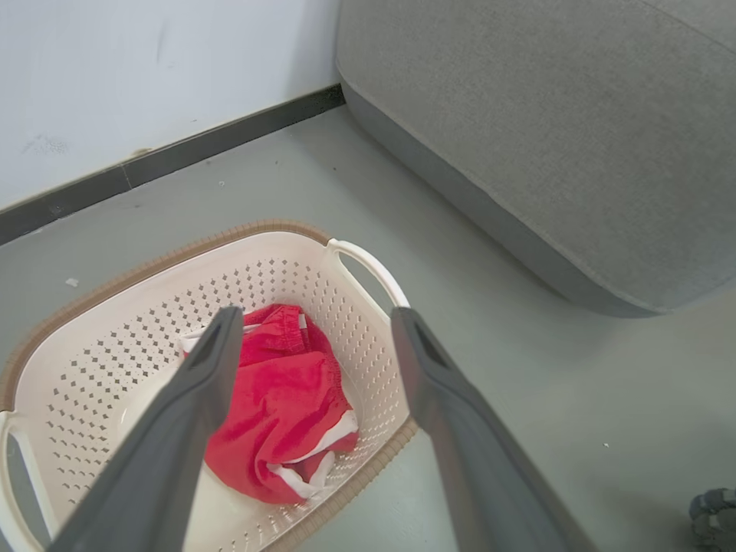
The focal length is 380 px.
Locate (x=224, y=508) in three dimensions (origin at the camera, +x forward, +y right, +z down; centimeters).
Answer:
(31.3, -12.4, 20.2)

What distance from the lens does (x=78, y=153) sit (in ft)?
1.40

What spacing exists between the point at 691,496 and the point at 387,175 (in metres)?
0.56

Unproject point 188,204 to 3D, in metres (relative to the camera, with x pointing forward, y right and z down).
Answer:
(0.519, -0.262, -0.105)

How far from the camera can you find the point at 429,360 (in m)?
0.08

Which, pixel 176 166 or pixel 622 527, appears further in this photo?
pixel 176 166

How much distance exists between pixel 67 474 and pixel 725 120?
55.9cm

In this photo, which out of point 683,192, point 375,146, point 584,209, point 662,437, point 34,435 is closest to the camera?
point 34,435

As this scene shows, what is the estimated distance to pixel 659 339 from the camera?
0.56 m

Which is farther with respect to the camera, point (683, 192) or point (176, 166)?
point (176, 166)

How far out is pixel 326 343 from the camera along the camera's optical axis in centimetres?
40.4

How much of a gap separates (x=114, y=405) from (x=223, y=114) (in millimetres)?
424

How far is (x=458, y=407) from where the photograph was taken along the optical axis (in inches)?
2.87

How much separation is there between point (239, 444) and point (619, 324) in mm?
522

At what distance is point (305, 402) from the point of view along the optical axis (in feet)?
1.09

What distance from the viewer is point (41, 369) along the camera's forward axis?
0.25m

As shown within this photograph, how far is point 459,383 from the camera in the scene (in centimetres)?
7.8

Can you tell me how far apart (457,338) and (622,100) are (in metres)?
0.30

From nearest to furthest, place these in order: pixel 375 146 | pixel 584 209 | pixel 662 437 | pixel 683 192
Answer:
pixel 683 192, pixel 584 209, pixel 662 437, pixel 375 146

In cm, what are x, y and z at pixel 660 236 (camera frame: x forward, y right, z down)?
(35.9, 26.3, -3.6)

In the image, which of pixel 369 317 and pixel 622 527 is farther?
pixel 622 527

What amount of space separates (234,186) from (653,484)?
0.65m

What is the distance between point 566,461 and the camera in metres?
0.43
